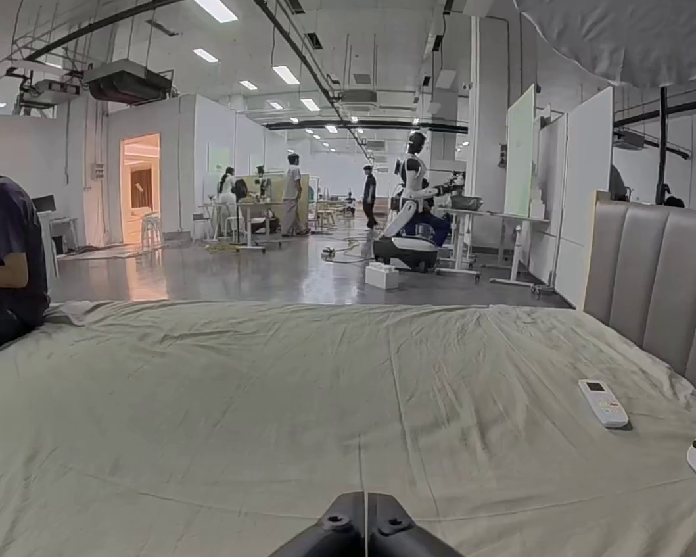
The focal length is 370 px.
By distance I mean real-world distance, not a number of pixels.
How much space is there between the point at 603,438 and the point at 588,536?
198 millimetres

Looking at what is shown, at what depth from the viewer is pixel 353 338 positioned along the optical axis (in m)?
0.798

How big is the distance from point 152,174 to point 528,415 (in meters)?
8.007

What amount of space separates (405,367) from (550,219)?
11.516ft

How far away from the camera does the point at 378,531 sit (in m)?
0.073

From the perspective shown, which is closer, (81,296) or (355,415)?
(355,415)

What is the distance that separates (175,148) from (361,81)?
12.640 ft

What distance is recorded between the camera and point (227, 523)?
29.5 centimetres

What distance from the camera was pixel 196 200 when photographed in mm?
6737

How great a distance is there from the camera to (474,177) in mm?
5469

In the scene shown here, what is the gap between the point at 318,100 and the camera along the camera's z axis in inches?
279.65

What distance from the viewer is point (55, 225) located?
591.1 cm

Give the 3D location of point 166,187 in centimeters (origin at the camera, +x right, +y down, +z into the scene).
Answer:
(-353.1, -187.6, 671.9)

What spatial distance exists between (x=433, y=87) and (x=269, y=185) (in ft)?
11.932

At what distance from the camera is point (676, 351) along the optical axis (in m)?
0.569

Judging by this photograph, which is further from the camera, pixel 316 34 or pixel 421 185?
pixel 316 34

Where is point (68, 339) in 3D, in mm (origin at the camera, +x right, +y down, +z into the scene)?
(-716, 124, 774)

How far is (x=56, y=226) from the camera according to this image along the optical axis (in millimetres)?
5941

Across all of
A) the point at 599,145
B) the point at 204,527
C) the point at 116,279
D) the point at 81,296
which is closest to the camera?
the point at 204,527

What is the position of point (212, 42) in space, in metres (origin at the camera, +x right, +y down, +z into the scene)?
(-2.691, -4.771, 6.288)

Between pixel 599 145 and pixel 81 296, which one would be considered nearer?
pixel 599 145

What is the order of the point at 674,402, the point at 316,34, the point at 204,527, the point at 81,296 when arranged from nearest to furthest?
the point at 204,527, the point at 674,402, the point at 81,296, the point at 316,34

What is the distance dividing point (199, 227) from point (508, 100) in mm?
5897
